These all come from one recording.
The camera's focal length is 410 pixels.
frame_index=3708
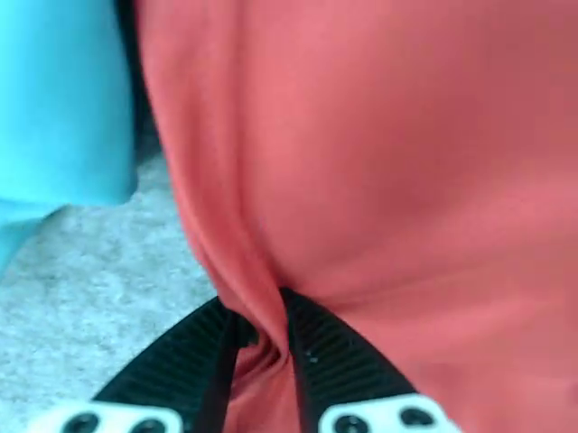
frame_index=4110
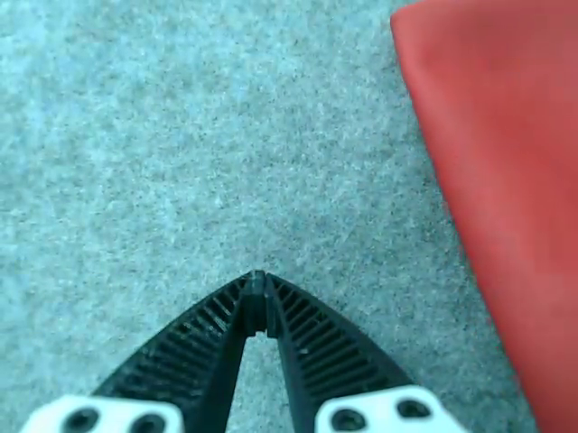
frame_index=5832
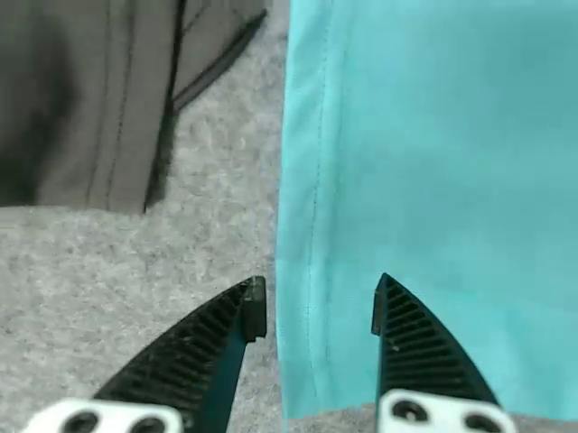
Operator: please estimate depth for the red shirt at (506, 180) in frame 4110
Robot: 11.9 cm
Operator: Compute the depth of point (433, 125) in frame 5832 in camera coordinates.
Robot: 13.0 cm
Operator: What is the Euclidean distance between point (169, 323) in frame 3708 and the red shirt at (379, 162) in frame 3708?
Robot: 7.9 cm
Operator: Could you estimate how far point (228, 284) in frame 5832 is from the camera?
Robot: 15.2 cm
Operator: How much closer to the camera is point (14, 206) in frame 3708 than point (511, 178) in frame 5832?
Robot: 4.7 cm
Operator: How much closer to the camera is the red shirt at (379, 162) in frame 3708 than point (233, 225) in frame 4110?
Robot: 5.3 cm
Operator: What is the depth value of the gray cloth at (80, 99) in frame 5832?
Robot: 11.8 cm
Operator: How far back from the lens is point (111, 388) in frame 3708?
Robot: 8.2 cm
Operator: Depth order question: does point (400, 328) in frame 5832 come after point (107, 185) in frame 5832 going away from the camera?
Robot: No
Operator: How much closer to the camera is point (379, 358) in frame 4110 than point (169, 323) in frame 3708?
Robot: 3.4 cm
